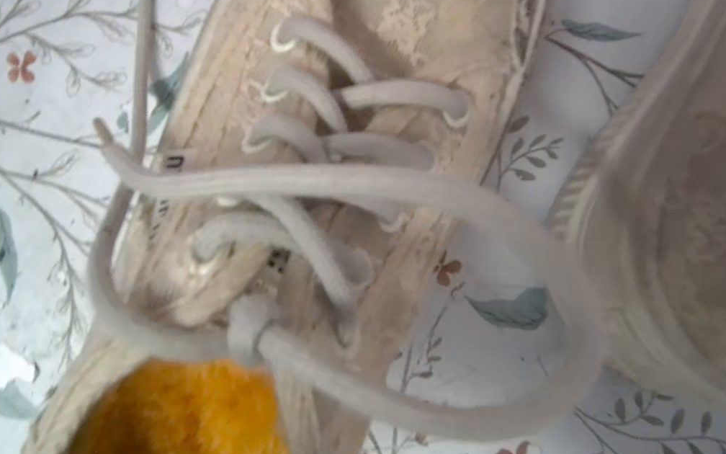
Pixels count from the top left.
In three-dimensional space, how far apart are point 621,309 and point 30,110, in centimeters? 20.5 centimeters
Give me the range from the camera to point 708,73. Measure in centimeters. 14.3 centimeters
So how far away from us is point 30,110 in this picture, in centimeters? 16.6 centimeters
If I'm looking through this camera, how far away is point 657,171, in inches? 5.5 inches
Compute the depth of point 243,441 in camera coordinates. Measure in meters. 0.104 meters
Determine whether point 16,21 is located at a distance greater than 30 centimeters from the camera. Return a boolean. False
